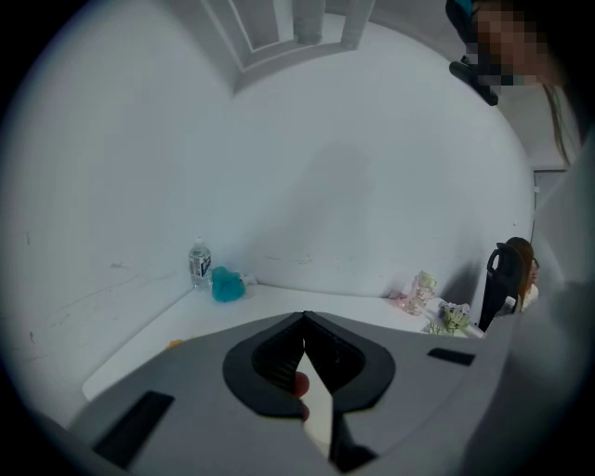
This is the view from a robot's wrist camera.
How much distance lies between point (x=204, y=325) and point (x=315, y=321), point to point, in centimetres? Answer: around 38.2 cm
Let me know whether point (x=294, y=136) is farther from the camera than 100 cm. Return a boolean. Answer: false
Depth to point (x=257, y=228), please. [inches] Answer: around 20.5 in
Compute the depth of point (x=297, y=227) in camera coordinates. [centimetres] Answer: around 51.5 cm
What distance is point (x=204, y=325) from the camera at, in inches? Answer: around 11.6 in
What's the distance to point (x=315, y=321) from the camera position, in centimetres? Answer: around 8.8 cm
